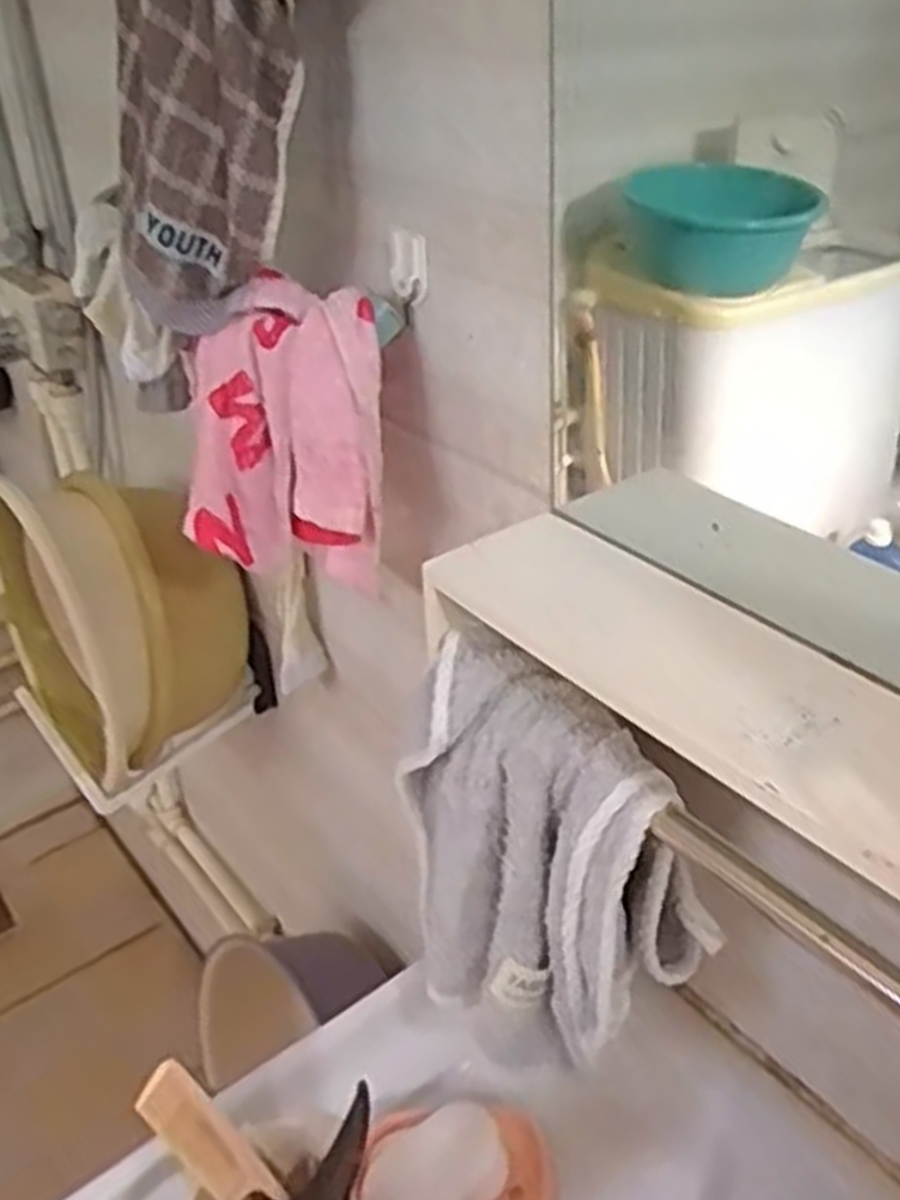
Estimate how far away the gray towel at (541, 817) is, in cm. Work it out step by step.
Opposite edges: (511, 645), (514, 1067)
Real size ~ 24.3 cm
Apparent size = sqrt((514 - 511)**2 + (1067 - 645)**2) = 422 px
Focal length ~ 1050 px
Depth = focal length * real size / apparent size = 1050 * 24.3 / 422 = 60.5 cm
